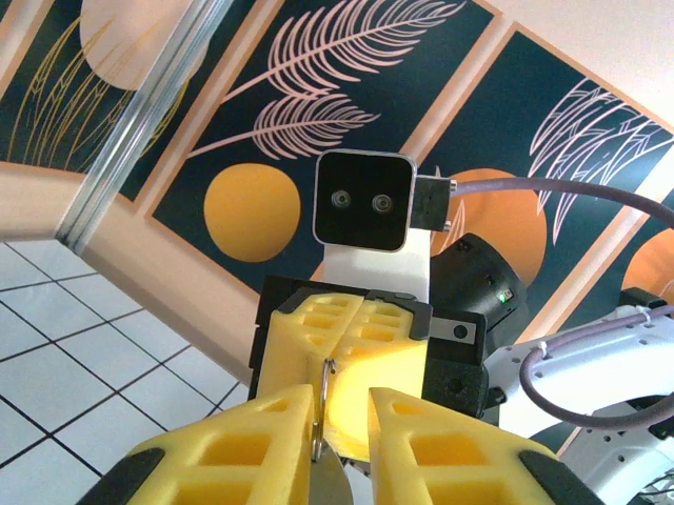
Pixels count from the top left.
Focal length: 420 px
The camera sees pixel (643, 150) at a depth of 658 mm.
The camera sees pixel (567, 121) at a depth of 667 mm.
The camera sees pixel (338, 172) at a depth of 180 mm.
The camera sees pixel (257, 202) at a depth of 744 mm.
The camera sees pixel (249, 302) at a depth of 760 mm.
